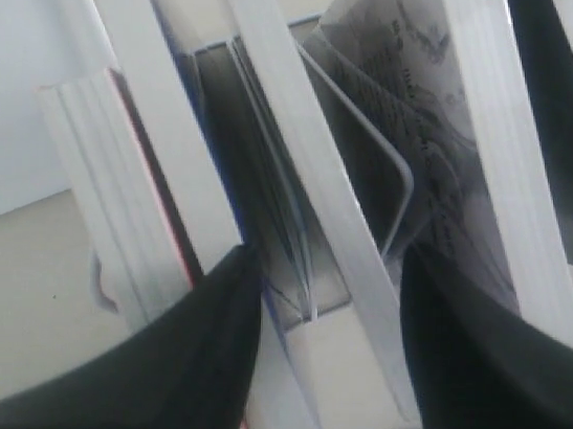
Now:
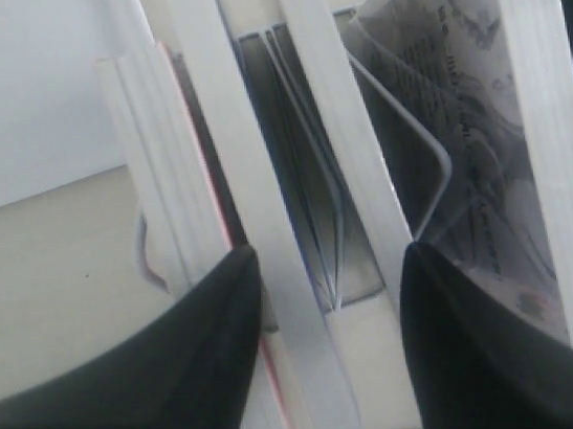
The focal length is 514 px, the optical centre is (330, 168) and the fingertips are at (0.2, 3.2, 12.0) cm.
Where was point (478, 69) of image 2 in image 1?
[432, 83]
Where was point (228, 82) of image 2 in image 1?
[172, 97]
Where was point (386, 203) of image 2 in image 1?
[349, 214]
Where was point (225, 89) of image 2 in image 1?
[169, 104]
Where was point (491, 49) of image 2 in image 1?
[443, 64]
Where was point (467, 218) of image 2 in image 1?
[430, 229]
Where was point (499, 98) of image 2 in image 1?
[452, 112]
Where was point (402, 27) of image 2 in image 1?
[361, 39]
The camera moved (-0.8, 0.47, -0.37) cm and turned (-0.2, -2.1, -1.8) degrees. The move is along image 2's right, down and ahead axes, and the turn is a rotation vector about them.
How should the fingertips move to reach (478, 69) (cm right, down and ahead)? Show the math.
In image 1: (432, 83)
Lens distortion: small
Without the rotation = (432, 83) rotated by (0.2, 2.1, 1.8) degrees = (454, 84)
Disparity in x = 454 - 478 = -24 px
Pixels from centre = 454 - 330 = 124 px
Depth = (focal length · move right - pixels from centre · move ahead) / disparity = (514 · (-0.8) - 124 · (-0.37)) / (-24) = (-411.2 - (-45.88)) / (-24) = -365.32 / (-24) = 15.2 cm
Right of the camera = (x - centre x) · depth / focal length = (478 - 330) · 15.2 / 514 = 4.4 cm
Down from the camera = (y - centre y) · depth / focal length = (69 - 168) · 15.2 / 514 = -2.9 cm
From the fingertips = (right, down, depth) - fingertips = (4.4, -2.9, 15.2) - (0.2, 3.2, 12.0) = (4.2, -6.1, 3.2) cm
Would the fingertips close on that exact spot? no
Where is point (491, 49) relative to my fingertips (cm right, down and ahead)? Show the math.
In image 1: (443, 64)
Lens distortion: small
Without the rotation = (443, 64) rotated by (0.2, 2.1, 1.8) degrees = (466, 65)
Disparity in x = 466 - 491 = -25 px
Pixels from centre = 466 - 330 = 136 px
Depth = (focal length · move right - pixels from centre · move ahead) / disparity = (514 · (-0.8) - 136 · (-0.37)) / (-25) = (-411.2 - (-50.32)) / (-25) = -360.88 / (-25) = 14.4 cm
Right of the camera = (x - centre x) · depth / focal length = (491 - 330) · 14.4 / 514 = 4.5 cm
Down from the camera = (y - centre y) · depth / focal length = (49 - 168) · 14.4 / 514 = -3.3 cm
From the fingertips = (right, down, depth) - fingertips = (4.5, -3.3, 14.4) - (0.2, 3.2, 12.0) = (4.3, -6.5, 2.4) cm
Would the fingertips close on that exact spot? no
